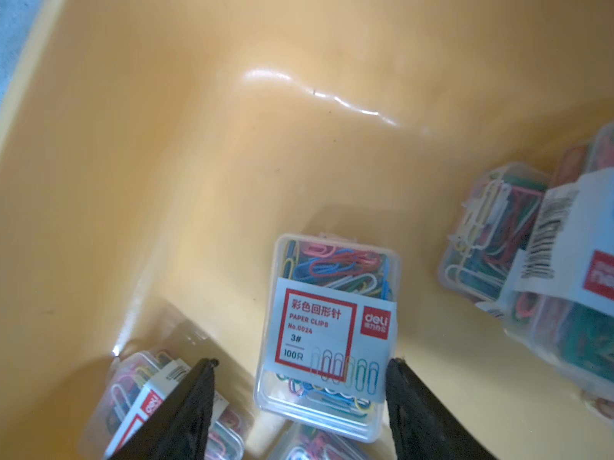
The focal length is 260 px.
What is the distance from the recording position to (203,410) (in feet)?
0.28

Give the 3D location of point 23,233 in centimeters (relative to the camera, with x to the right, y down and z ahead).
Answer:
(-11.3, 0.1, 9.7)

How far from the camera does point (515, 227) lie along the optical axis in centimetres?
9.4

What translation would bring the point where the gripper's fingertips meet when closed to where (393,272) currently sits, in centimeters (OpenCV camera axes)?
(3.6, -3.5, 0.3)

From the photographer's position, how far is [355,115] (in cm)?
12.6

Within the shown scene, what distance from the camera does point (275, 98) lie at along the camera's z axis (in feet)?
0.42

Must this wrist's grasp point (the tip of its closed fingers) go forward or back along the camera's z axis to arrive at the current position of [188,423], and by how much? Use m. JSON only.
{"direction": "back", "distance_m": 0.021}

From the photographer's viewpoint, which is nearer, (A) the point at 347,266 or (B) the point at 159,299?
(A) the point at 347,266

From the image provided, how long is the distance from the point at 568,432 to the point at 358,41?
174 millimetres

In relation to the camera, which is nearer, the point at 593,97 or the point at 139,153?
the point at 593,97

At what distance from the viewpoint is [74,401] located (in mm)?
132

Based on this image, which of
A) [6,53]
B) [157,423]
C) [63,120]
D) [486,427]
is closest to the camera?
[157,423]

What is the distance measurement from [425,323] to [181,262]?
0.410 feet

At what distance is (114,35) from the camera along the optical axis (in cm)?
9.4

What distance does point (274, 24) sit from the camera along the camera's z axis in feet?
0.35

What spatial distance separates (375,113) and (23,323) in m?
0.18

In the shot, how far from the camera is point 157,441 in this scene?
0.06 meters

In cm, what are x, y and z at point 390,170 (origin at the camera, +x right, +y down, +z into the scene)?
(3.9, -2.7, 12.4)

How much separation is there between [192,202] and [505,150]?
0.15 m

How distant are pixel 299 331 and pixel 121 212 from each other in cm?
11.1

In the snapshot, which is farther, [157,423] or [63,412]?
[63,412]

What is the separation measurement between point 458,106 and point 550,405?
0.410 feet

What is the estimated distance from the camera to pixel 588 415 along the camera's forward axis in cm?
11.4

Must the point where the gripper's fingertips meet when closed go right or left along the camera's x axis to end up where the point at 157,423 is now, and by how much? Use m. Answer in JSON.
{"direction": "left", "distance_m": 0.034}

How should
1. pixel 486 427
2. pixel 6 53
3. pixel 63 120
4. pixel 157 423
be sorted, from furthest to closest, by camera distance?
pixel 6 53 > pixel 486 427 > pixel 63 120 > pixel 157 423

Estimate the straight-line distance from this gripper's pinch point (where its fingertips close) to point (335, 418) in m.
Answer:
0.02

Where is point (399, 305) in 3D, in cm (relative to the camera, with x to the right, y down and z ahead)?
(4.3, 3.3, 12.3)
